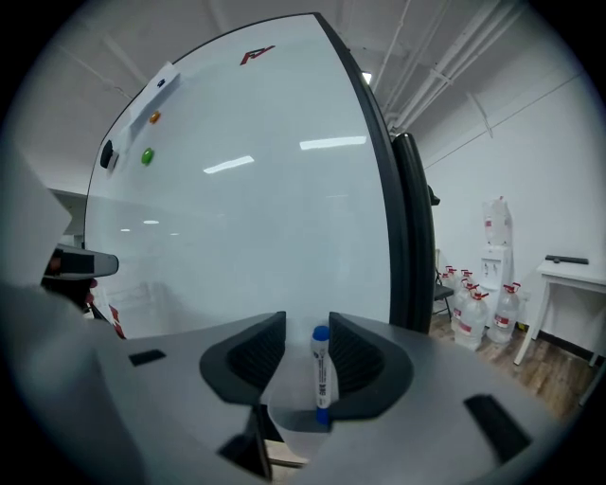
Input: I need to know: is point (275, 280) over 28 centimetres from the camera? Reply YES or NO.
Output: NO
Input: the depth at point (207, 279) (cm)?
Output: 13.5 centimetres
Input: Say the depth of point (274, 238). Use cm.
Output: 12.8 centimetres
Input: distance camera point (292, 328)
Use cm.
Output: 12.6 centimetres
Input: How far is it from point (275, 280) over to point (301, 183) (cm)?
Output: 9.3 centimetres
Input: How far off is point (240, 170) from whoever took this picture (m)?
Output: 0.131 metres
